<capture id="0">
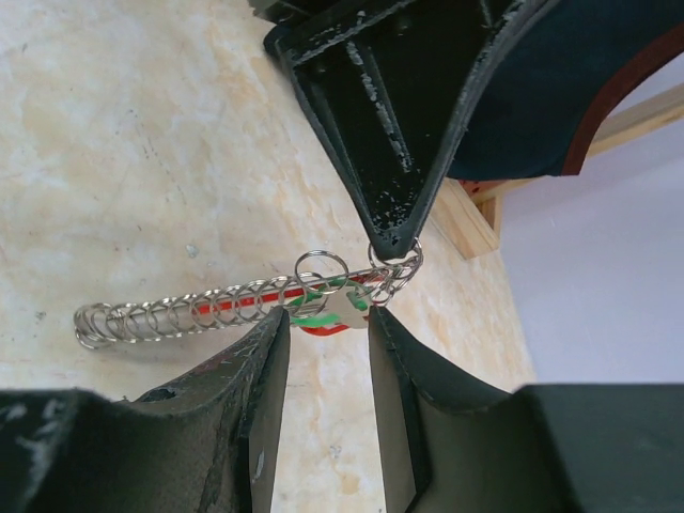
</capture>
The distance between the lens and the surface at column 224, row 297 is 172 millimetres.
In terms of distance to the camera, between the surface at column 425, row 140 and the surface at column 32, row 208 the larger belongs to the surface at column 32, row 208.
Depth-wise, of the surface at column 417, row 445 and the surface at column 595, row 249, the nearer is the surface at column 417, row 445.
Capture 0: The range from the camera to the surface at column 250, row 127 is 339 millimetres.
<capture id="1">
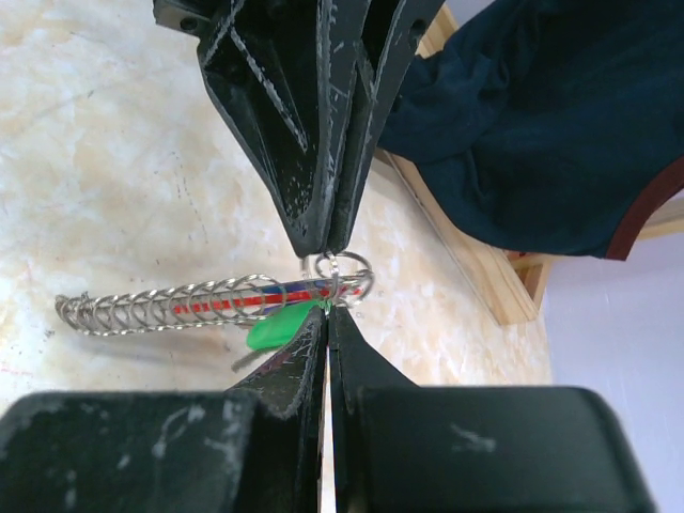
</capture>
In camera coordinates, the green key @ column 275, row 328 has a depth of 171 millimetres.
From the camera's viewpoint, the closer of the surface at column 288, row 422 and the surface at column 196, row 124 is the surface at column 288, row 422.
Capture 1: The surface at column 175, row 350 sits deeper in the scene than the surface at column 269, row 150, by 108 millimetres.
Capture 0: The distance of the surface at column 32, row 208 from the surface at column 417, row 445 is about 221 millimetres.
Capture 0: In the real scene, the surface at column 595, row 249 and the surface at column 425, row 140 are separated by 555 millimetres, point to point.
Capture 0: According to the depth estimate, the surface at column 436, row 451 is 62 millimetres from the camera.
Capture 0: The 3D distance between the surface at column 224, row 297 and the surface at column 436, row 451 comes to 126 millimetres.
